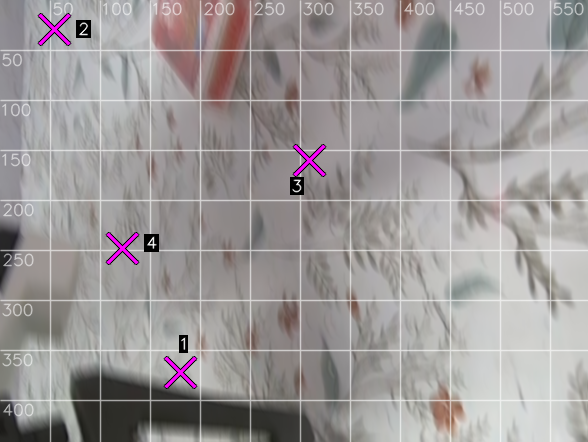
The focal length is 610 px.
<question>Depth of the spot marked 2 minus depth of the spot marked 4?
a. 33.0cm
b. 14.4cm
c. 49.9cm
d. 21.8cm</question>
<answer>d</answer>
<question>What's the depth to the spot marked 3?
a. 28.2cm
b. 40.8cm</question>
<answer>a</answer>
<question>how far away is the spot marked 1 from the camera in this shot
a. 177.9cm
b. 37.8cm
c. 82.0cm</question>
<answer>b</answer>
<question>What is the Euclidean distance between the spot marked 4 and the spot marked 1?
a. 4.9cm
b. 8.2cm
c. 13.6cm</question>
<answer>c</answer>
